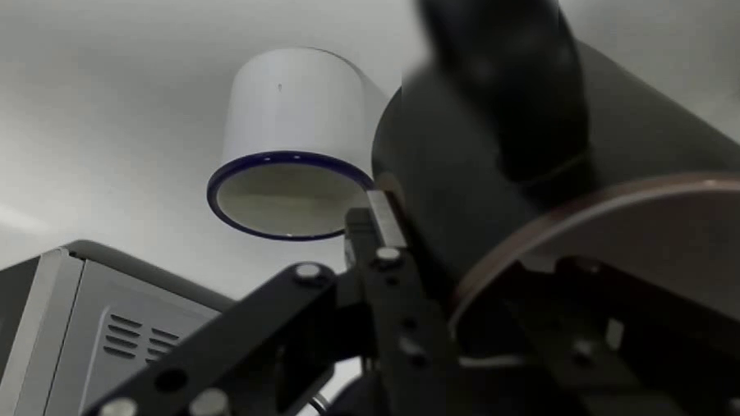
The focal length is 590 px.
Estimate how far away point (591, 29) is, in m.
0.306
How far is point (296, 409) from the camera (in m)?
0.117
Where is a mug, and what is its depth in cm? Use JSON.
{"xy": [645, 119], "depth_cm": 13.3}
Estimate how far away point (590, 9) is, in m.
0.295
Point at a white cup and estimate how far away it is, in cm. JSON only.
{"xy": [298, 103], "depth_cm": 29.7}
